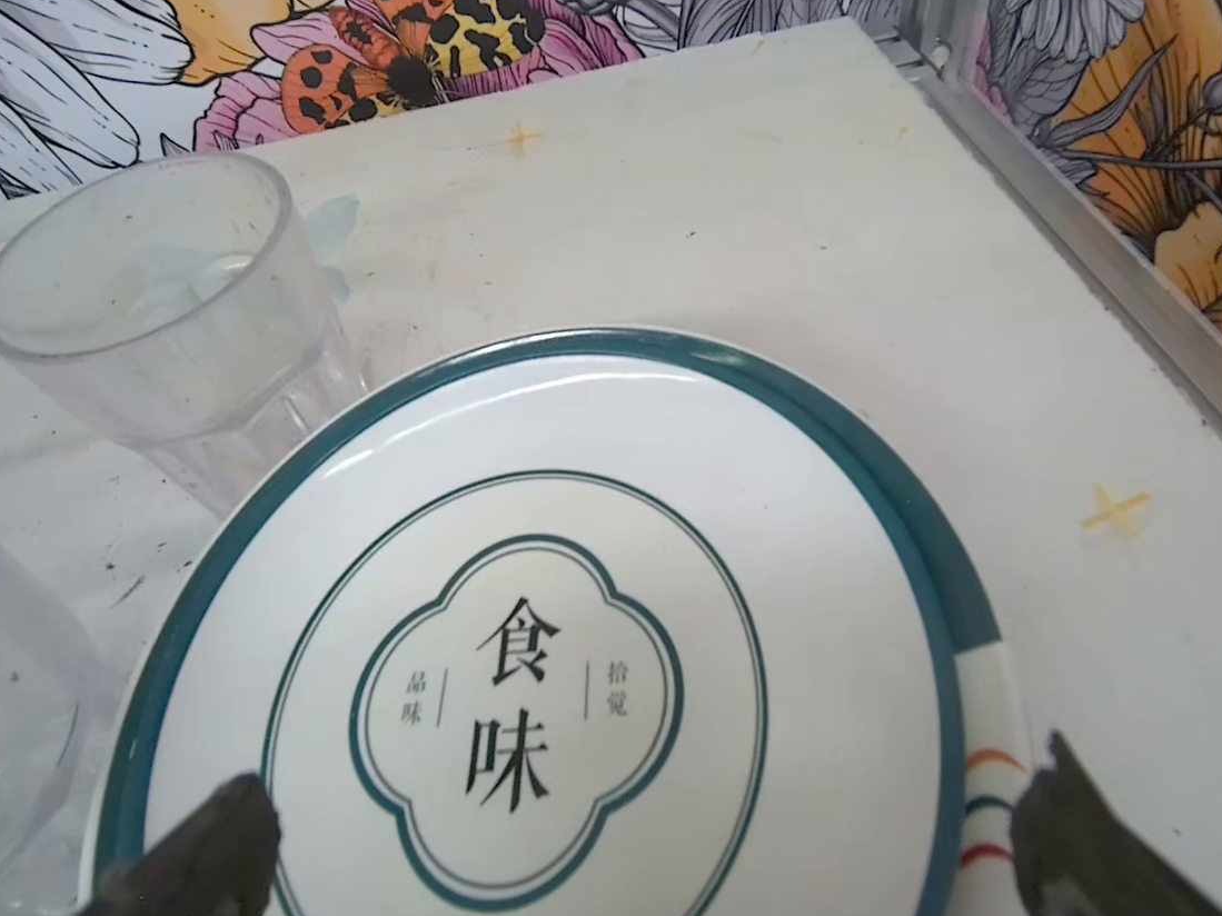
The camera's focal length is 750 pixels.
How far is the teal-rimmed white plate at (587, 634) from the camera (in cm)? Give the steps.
Physical size ≈ 19.7 cm
Edge pixels: (140, 672), (1006, 672)
Apparent size = 1006 − 140 = 866 px
Depth = focal length × physical size ÷ apparent size = 750 × 19.7 ÷ 866 = 17.1 cm
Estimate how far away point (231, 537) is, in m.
0.20
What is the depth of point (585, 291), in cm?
31.0
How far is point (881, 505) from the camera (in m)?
0.18
